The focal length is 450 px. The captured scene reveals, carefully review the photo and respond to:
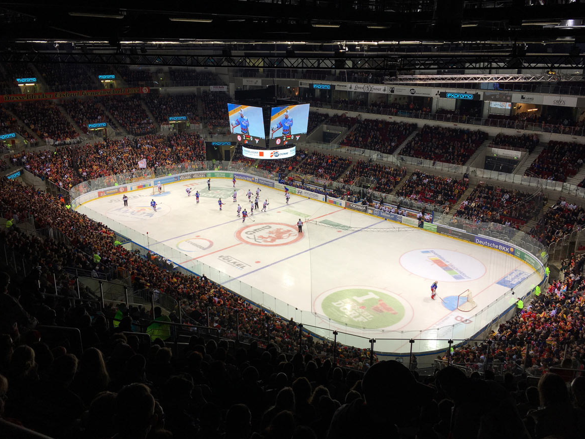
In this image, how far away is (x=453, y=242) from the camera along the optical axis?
1142 inches

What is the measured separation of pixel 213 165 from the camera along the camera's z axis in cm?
4620

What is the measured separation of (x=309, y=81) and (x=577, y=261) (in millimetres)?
33659

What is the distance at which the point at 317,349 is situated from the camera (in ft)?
44.6

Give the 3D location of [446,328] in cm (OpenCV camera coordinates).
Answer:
(601, 425, 1766)

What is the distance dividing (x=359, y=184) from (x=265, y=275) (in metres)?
16.8

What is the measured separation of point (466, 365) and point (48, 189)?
3279 cm

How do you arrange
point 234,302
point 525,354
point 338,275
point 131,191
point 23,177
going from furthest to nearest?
point 131,191
point 23,177
point 338,275
point 234,302
point 525,354

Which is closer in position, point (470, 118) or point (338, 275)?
point (338, 275)

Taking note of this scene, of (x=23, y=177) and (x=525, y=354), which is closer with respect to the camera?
(x=525, y=354)

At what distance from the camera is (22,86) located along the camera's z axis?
4348 cm

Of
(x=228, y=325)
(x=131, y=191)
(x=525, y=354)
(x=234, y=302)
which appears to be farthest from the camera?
(x=131, y=191)

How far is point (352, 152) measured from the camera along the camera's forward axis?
137 ft

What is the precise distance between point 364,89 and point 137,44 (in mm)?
20432

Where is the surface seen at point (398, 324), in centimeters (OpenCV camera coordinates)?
(451, 450, 1934)

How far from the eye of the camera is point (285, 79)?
48.9 metres

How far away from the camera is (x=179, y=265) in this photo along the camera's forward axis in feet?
75.5

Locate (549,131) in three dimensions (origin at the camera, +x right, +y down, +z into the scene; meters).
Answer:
(18.56, -6.33, 32.72)

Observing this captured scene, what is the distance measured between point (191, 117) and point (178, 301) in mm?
41134

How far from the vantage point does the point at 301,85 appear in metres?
48.7

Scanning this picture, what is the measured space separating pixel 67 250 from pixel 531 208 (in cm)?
2466

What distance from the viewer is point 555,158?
1239 inches

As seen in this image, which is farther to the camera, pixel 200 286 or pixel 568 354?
pixel 200 286
